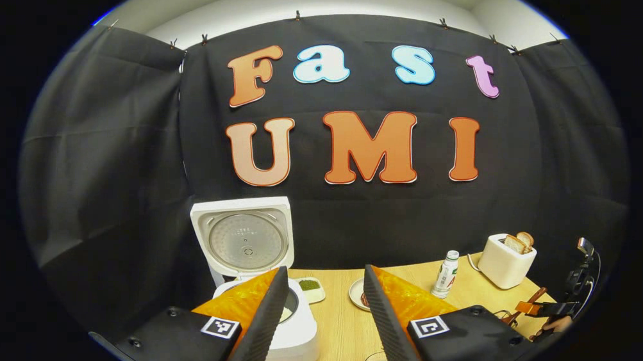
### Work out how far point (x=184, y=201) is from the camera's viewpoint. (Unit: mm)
847 millimetres

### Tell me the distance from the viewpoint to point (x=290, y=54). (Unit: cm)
70.9 centimetres

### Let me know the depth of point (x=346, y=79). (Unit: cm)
68.9 centimetres

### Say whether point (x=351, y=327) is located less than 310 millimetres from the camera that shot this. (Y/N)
N

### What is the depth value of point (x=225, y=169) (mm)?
869 millimetres

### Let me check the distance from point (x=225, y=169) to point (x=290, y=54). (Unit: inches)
25.5 inches

